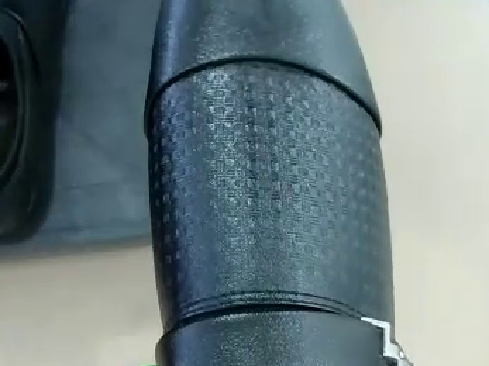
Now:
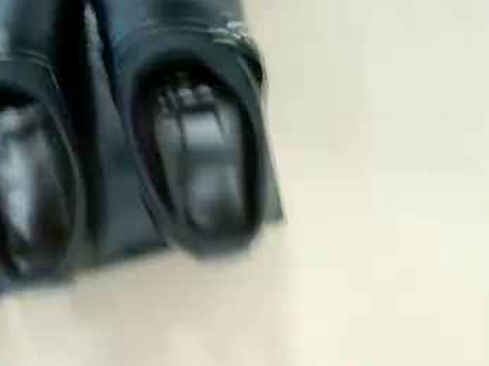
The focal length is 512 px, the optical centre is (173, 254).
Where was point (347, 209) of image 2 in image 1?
hidden
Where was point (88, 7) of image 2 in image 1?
[70, 12]
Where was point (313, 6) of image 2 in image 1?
hidden
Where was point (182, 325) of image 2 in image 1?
[114, 324]
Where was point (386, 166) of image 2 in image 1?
hidden
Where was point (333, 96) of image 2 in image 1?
hidden
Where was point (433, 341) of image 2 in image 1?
out of view
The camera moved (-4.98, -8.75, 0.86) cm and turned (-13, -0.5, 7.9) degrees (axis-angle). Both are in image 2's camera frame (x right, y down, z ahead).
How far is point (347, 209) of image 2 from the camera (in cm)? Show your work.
Match in image 1: hidden, so can't triangulate
Depth by eye ≈ 40.1 cm
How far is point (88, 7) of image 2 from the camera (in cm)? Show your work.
Match in image 1: (70, 12)
Lens distortion: too large to triangulate
Depth by eye ≈ 29.0 cm
